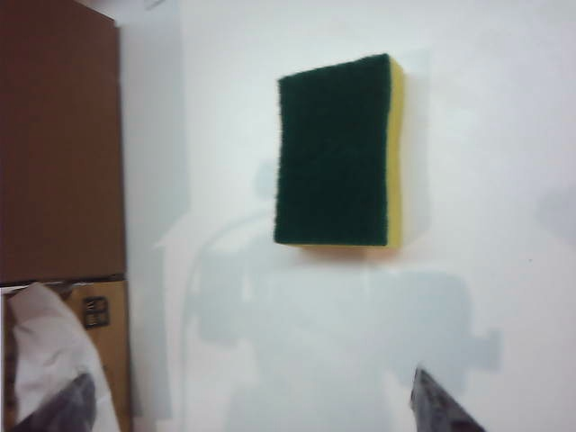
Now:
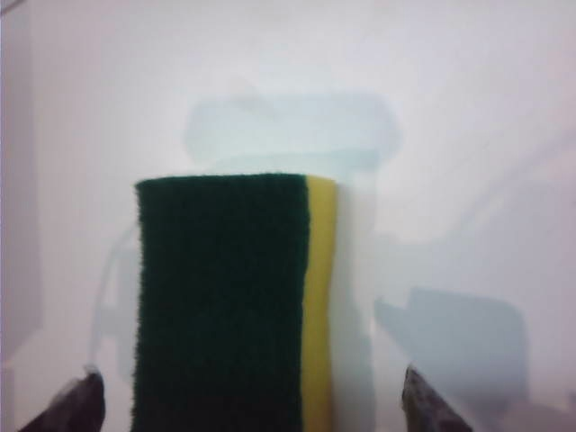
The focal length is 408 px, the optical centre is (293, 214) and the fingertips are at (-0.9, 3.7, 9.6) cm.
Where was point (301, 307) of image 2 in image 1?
[387, 132]
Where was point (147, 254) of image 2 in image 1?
[285, 123]
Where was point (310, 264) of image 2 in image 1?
[391, 107]
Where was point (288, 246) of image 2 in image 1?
[378, 96]
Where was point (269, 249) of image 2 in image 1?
[366, 101]
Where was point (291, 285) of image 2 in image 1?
[380, 120]
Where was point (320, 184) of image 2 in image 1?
[396, 62]
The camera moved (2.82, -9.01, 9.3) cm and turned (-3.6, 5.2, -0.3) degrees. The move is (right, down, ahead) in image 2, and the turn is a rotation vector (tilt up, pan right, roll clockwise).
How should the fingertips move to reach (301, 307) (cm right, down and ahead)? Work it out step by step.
Same point in image 1: (387, 132)
Lens distortion: small
Corrected for the turn = (387, 132) rotated by (3.6, -5.2, 0.3) degrees = (350, 107)
Shift in y = 107 - 307 = -200 px
Pixels from centre = 107 - 214 = -107 px
Depth = (focal length * move down - pixels from centre * move ahead) / shift = (408 * (-9.01) - (-107) * 9.3) / (-200) = (-3676.08 - (-995.1)) / (-200) = -2680.98 / (-200) = 13.4 cm
Right of the camera = (x - centre x) * depth / focal length = (301 - 293) * 13.4 / 408 = 0.3 cm
Down from the camera = (y - centre y) * depth / focal length = (307 - 214) * 13.4 / 408 = 3.1 cm
Offset = (right, down, depth) - fingertips = (0.3, 3.1, 13.4) - (-0.9, 3.7, 9.6) = (1.2, -0.6, 3.8) cm
If I closed now, would that point be between the fingertips? no
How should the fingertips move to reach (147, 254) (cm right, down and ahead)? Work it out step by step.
Same point in image 1: (285, 123)
Lens distortion: small
Corrected for the turn = (285, 123) rotated by (3.6, -5.2, 0.3) degrees = (248, 95)
Shift in y = 95 - 254 = -159 px
Pixels from centre = 95 - 214 = -119 px
Depth = (focal length * move down - pixels from centre * move ahead) / shift = (408 * (-9.01) - (-119) * 9.3) / (-159) = (-3676.08 - (-1106.7)) / (-159) = -2569.38 / (-159) = 16.2 cm
Right of the camera = (x - centre x) * depth / focal length = (147 - 293) * 16.2 / 408 = -5.8 cm
Down from the camera = (y - centre y) * depth / focal length = (254 - 214) * 16.2 / 408 = 1.6 cm
Offset = (right, down, depth) - fingertips = (-5.8, 1.6, 16.2) - (-0.9, 3.7, 9.6) = (-4.9, -2.1, 6.6) cm
If I closed now, would that point be between the fingertips? no
